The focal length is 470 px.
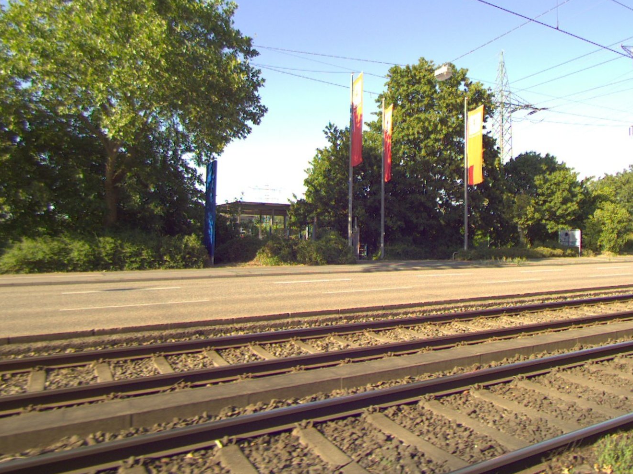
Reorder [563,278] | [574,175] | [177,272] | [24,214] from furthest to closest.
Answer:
[574,175], [24,214], [177,272], [563,278]

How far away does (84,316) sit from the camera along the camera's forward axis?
9.13 metres

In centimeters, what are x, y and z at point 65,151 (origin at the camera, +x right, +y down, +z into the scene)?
(-1210, -400, 2344)

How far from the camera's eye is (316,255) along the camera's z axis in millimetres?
23614

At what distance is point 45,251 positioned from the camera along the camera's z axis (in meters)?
18.5

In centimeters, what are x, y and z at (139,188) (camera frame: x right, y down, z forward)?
(-783, -210, 2143)

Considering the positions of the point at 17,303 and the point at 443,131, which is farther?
the point at 443,131

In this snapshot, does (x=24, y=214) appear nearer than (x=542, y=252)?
Yes

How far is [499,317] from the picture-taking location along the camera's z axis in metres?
9.32

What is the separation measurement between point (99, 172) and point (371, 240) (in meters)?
18.6

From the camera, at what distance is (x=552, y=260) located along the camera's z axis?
27.3 meters

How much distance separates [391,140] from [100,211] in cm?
2093

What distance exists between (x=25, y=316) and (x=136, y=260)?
10965 mm

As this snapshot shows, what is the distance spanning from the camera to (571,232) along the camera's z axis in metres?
34.0

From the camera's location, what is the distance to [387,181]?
34.8m

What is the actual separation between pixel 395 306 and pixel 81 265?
14426 millimetres

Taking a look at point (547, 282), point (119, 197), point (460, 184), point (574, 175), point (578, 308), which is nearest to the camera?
point (578, 308)

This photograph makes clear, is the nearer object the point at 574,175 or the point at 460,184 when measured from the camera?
the point at 460,184

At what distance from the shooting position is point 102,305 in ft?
35.7

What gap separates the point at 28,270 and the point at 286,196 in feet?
63.0

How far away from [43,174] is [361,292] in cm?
1619

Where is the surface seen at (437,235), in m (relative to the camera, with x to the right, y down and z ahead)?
(8.95, -0.13, 34.31)

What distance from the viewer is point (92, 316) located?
9.13 metres
